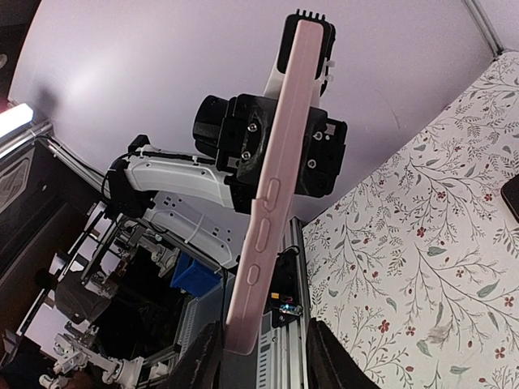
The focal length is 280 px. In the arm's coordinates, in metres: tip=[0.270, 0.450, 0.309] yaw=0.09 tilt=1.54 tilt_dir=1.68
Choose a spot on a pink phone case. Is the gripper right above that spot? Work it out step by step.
Pink phone case: pixel (271, 206)
Where the gripper would land: (264, 335)
Error right in the picture ~ 0.031 m
Error up in the picture ~ 0.023 m
Picture right, in the arm's axes = (cos(yaw), sin(yaw)) = (cos(0.09), sin(0.09)) = (0.996, 0.090)
Picture up, in the arm's axes = (-sin(yaw), cos(yaw)) = (-0.090, 0.996)
Move = error right * picture right + error up * picture up = 0.031 * (0.996, 0.090) + 0.023 * (-0.090, 0.996) = (0.029, 0.026) m
New position = tip + move = (0.270, 0.450) + (0.029, 0.026) = (0.299, 0.476) m
Length of the move = sqrt(0.029**2 + 0.026**2) = 0.039 m
Lined up (within 0.02 m)? 0.039 >= 0.02, so no
